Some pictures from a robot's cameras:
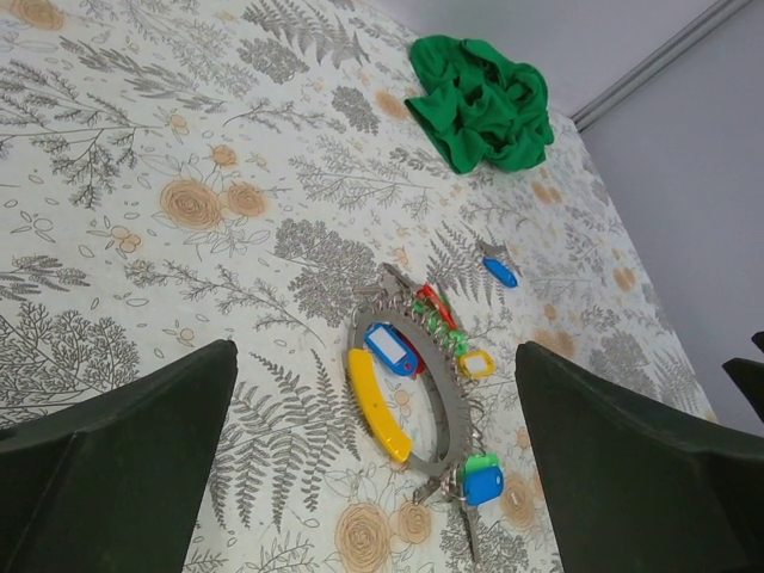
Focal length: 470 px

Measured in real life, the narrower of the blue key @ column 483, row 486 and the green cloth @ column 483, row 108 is the blue key.
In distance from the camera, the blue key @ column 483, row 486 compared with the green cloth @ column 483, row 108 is closer.
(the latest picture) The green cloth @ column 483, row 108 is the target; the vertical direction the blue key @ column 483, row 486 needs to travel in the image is up.
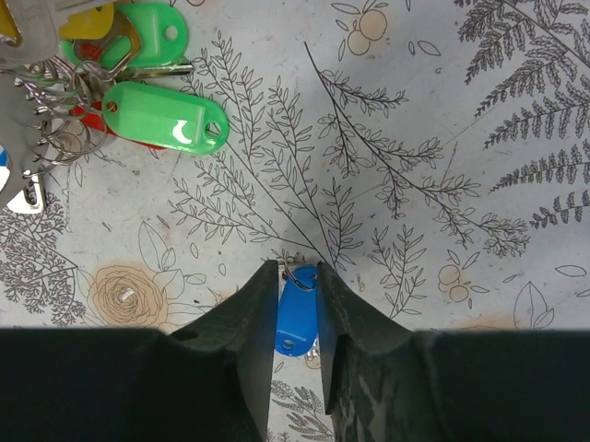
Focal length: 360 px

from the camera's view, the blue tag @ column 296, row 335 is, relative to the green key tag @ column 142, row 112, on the right.
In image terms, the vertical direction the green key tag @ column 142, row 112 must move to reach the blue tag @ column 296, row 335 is down.
